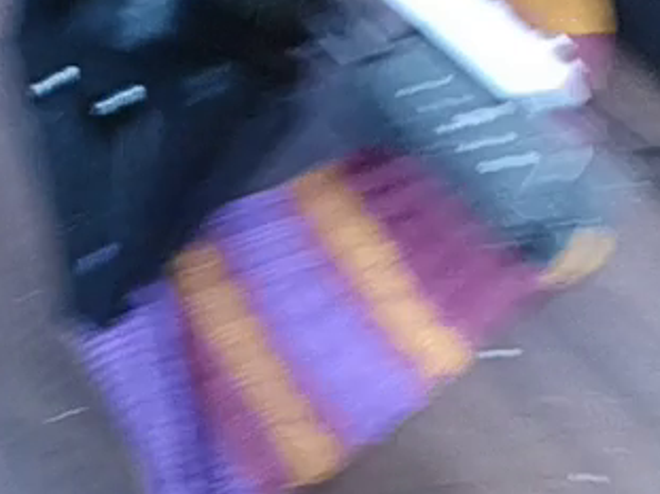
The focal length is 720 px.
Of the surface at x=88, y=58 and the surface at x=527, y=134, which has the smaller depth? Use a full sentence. Looking at the surface at x=88, y=58 and the surface at x=527, y=134, the camera sits closer to the surface at x=527, y=134.
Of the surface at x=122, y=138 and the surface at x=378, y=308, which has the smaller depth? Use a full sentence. Looking at the surface at x=122, y=138 and the surface at x=378, y=308, the camera sits closer to the surface at x=122, y=138.
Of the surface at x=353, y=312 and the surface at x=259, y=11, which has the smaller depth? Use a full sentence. Looking at the surface at x=353, y=312 and the surface at x=259, y=11, the camera sits closer to the surface at x=259, y=11.
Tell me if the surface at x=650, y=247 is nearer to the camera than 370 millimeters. yes
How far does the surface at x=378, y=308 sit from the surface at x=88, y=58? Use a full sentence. distance from the surface at x=88, y=58 to the surface at x=378, y=308 is roughly 117 millimeters
